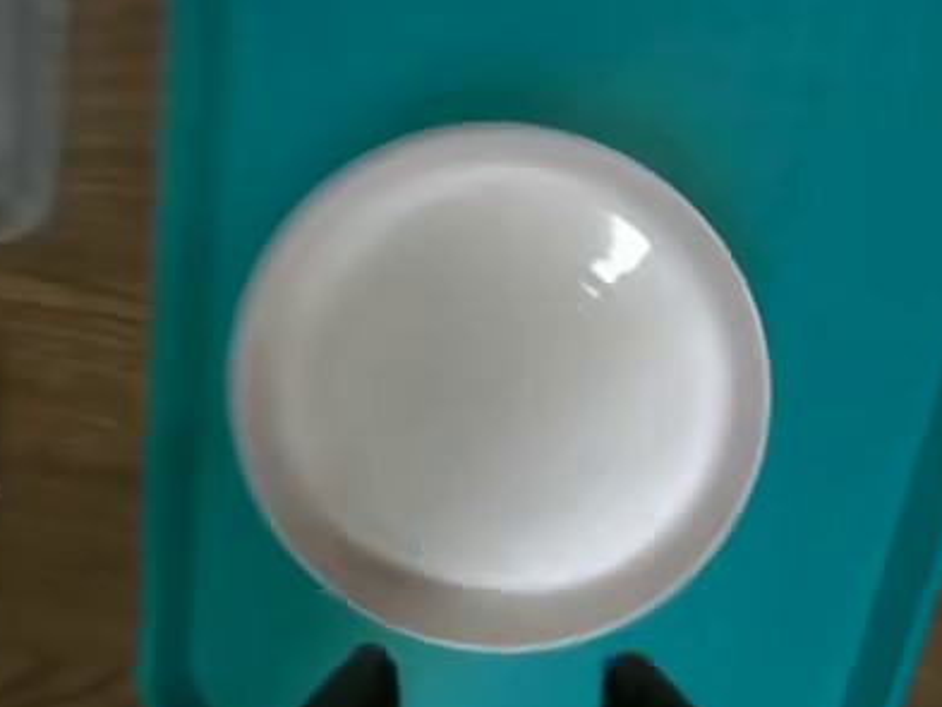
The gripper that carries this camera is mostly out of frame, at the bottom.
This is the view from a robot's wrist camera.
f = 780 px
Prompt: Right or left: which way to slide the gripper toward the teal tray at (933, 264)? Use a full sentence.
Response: Relative to the gripper, the teal tray at (933, 264) is on the right.

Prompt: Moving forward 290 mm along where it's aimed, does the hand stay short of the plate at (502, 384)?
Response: No

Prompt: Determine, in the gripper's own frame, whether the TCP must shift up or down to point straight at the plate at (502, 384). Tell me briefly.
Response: Go down.

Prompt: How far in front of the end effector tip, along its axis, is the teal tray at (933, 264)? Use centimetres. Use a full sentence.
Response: Depth-wise, along the approach, the teal tray at (933, 264) lies in front of the fingers by 20.6 cm.

